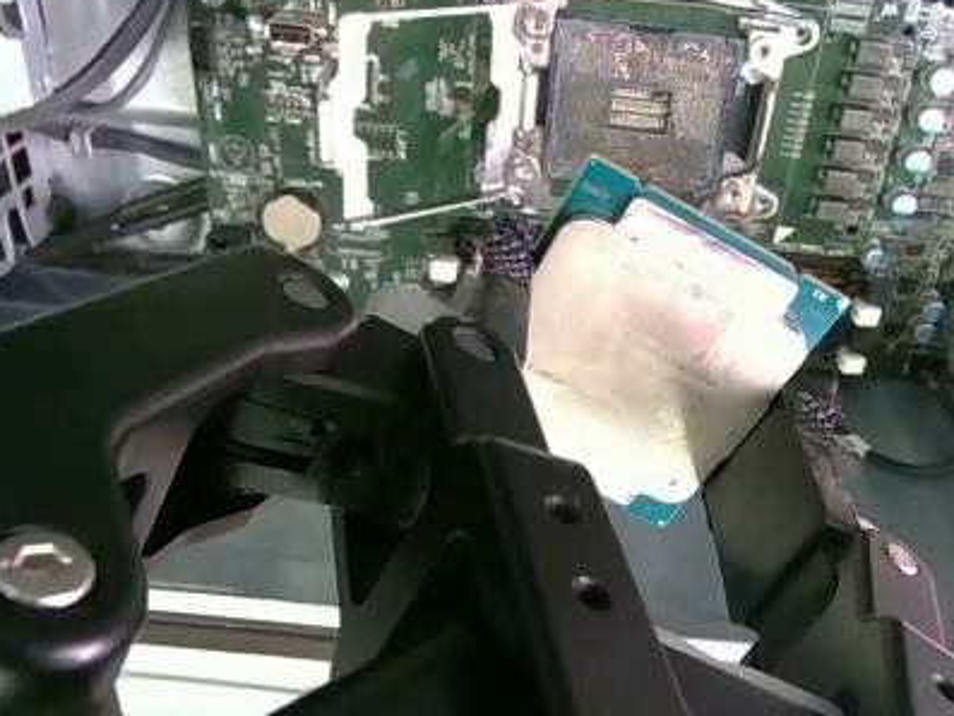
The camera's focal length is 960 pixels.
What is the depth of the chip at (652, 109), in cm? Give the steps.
Real span: about 6.4 cm
Endpoints: (548, 98), (746, 120)
Apparent span = sqrt((746 - 548)^2 + (120 - 98)^2) = 199 px
Distance = focal length * real span / apparent span = 960 * 6.4 / 199 = 30.9 cm
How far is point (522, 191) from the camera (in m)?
0.319
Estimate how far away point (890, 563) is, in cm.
11.8
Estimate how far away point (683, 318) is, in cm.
14.0
